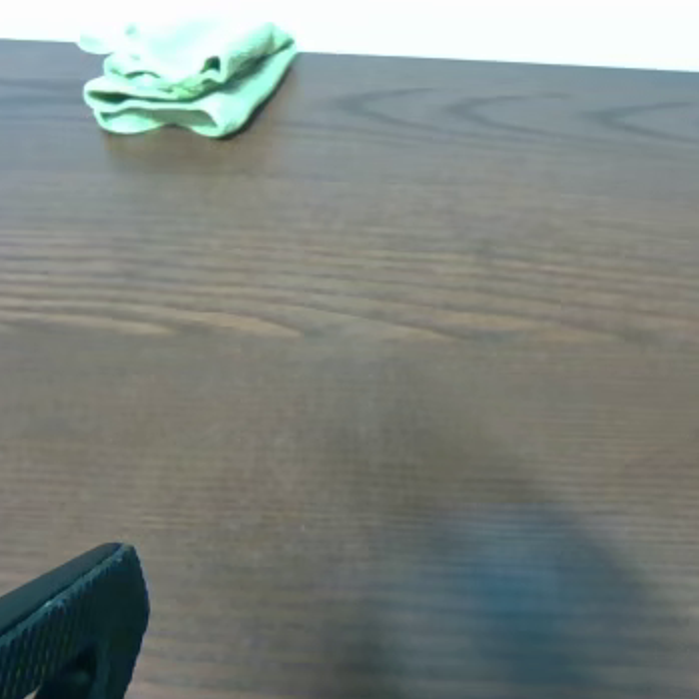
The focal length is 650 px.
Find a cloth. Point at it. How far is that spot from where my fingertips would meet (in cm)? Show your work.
Where the fingertips would meet: pixel (430, 581), depth ≈ 9.5 cm
Cloth: pixel (195, 71), depth ≈ 42.9 cm
Forward = object depth - fingertip depth = 42.9 - 9.5 = 33.4 cm
Right of the fingertips ≈ -16.0 cm
Down from the fingertips ≈ -22.0 cm
Total distance = √(forward² + right² + down²) = √(33.4² + (-16.0)² + (-22.0)²) = 43.1 cm
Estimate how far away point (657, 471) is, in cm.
27.5
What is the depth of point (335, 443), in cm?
27.6
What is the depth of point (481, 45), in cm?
58.1
